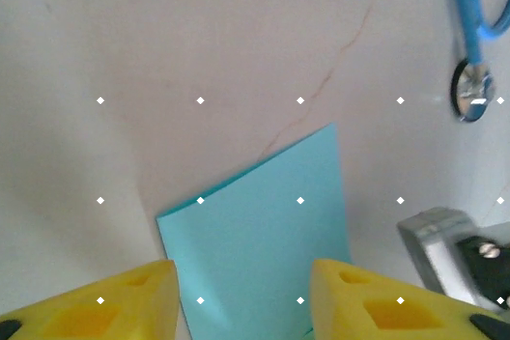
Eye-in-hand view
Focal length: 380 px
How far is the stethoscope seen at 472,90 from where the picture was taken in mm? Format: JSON {"result_mm": 257}
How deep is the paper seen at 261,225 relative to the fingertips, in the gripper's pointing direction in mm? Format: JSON {"result_mm": 60}
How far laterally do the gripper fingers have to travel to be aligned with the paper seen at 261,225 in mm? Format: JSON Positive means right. {"right_mm": 8}
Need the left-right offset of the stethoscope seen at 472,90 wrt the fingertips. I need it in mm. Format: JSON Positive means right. {"right_mm": 158}
